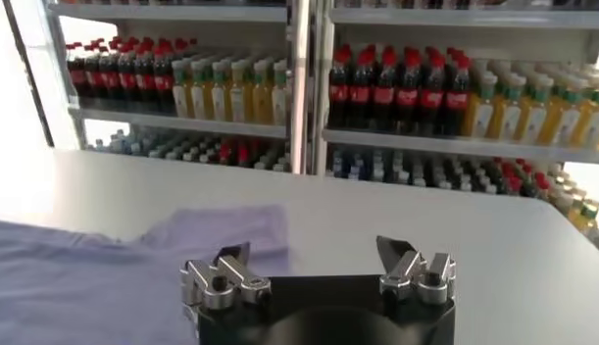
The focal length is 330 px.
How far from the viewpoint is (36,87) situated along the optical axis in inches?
46.16

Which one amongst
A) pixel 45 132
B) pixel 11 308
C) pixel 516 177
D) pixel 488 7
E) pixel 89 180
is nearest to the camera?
pixel 11 308

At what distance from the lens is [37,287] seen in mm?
326

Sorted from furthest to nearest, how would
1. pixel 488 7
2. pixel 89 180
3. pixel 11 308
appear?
pixel 488 7 → pixel 89 180 → pixel 11 308

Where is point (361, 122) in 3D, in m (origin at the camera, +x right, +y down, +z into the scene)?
(0.199, -0.161, 1.041)

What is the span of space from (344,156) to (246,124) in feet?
1.298

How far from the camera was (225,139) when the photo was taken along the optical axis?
1.288 m

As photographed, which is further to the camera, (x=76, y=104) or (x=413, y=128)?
(x=76, y=104)

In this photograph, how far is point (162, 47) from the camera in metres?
1.228

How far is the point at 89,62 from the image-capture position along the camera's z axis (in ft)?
3.868

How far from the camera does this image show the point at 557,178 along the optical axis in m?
1.047

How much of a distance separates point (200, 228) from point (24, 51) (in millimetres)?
1159

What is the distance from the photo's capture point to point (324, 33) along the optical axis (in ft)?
3.199

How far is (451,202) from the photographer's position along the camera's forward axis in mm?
492

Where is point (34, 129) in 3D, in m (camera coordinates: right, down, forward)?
(-1.815, -0.292, 2.262)

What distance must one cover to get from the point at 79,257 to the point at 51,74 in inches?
84.94

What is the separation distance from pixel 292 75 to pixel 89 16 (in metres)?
0.775

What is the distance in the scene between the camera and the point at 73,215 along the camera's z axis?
0.450m

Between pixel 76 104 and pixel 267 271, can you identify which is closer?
pixel 267 271

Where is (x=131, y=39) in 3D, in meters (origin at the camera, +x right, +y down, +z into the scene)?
(-0.689, -0.546, 1.354)

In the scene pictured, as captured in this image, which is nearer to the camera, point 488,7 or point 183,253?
point 183,253

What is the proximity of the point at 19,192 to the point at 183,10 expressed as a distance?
73.8 centimetres

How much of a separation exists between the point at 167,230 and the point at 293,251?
6.62 inches
